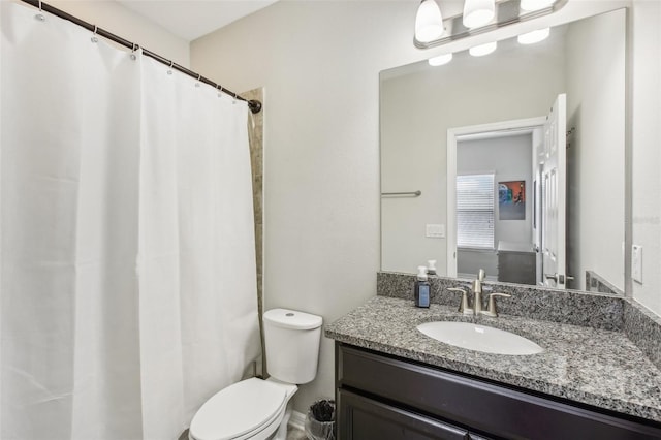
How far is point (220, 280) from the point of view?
63.3 inches

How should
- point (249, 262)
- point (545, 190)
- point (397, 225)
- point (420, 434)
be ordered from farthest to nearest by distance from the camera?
1. point (249, 262)
2. point (397, 225)
3. point (545, 190)
4. point (420, 434)

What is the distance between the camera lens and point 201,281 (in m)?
1.50

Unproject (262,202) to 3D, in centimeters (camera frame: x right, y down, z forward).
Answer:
(-43, -11, 186)

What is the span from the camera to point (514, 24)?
1.19 meters

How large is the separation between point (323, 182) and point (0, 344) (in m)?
1.41

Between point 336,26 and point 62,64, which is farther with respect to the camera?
point 336,26

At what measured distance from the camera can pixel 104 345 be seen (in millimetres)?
1183

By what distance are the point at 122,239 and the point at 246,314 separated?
0.81 m

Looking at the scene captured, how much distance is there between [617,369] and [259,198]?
1731 millimetres

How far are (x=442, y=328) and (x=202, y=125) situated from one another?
1508mm

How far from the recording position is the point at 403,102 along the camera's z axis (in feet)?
4.76

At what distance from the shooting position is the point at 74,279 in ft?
3.56

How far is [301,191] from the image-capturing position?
173cm

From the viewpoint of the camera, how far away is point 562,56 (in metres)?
1.14

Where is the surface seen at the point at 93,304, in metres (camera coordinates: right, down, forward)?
(-0.93, 0.33, 1.14)

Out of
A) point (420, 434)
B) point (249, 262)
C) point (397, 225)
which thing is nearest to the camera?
point (420, 434)

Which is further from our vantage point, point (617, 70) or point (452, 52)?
point (452, 52)

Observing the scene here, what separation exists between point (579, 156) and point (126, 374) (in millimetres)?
2041

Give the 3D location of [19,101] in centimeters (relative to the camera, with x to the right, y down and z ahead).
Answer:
(-105, -40, 99)

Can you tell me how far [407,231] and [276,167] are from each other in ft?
2.92

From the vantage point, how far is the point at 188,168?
1.46 m

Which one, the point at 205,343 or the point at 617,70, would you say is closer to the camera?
the point at 617,70
